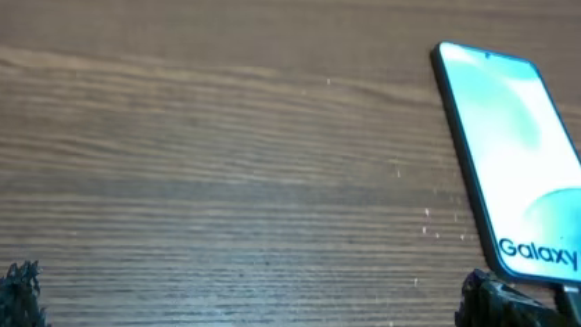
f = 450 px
**Question:** how far the phone at pixel (551, 243) from gripper fingers
(in inches)
**Answer:** 7.4

